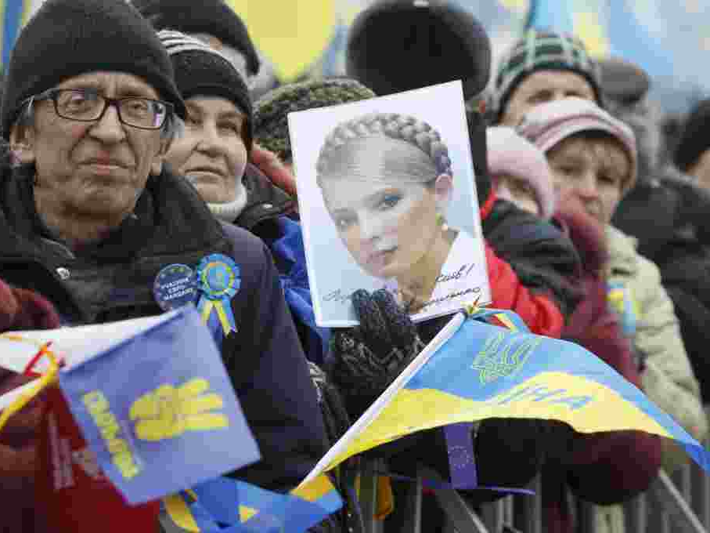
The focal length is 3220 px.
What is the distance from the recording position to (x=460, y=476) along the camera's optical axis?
731cm

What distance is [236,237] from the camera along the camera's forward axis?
693cm

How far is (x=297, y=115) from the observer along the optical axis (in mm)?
7505

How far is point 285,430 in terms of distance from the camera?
22.1ft

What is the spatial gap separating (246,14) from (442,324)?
612 centimetres

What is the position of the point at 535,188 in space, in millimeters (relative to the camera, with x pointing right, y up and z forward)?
(572, 247, 10239)

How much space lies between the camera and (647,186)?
43.0ft

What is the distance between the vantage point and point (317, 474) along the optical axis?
20.8ft

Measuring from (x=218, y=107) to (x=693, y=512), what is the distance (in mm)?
4955

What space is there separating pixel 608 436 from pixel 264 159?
6.60ft

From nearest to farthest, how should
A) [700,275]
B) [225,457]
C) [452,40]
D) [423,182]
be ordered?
1. [225,457]
2. [423,182]
3. [452,40]
4. [700,275]

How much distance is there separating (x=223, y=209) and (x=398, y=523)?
1.10 metres

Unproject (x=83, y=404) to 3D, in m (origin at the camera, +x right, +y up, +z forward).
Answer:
(-0.43, -0.22, 5.08)

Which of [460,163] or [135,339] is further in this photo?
[460,163]

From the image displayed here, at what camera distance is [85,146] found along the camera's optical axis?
21.7 feet

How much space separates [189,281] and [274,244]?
50.5 inches

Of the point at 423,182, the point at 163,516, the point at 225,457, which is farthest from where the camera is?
the point at 423,182

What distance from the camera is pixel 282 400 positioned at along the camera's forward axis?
6.76 meters

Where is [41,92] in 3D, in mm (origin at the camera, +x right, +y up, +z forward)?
(-640, 356, 6590)

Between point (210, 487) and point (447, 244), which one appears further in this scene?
point (447, 244)

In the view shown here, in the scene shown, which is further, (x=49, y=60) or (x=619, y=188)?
(x=619, y=188)

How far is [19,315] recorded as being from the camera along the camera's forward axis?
5761mm

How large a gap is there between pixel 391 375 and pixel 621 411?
40.0 inches
